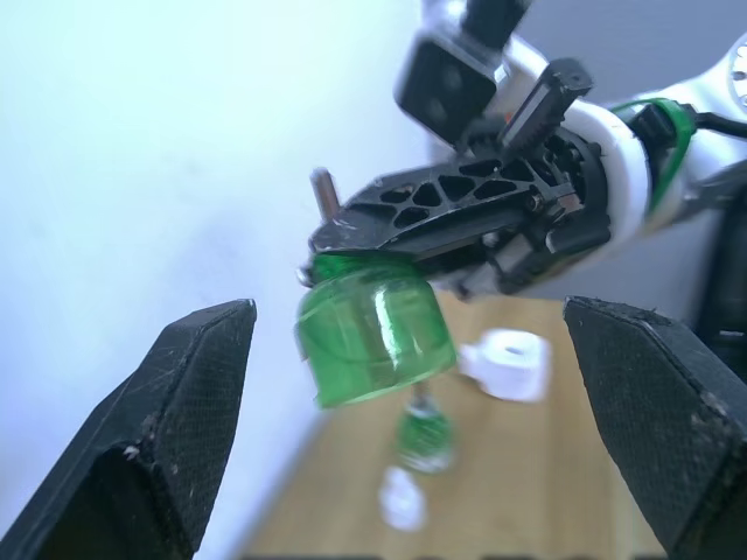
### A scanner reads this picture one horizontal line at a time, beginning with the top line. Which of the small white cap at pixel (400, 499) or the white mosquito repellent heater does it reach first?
The white mosquito repellent heater.

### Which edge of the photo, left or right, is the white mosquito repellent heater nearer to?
Right.

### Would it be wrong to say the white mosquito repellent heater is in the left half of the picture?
Yes.

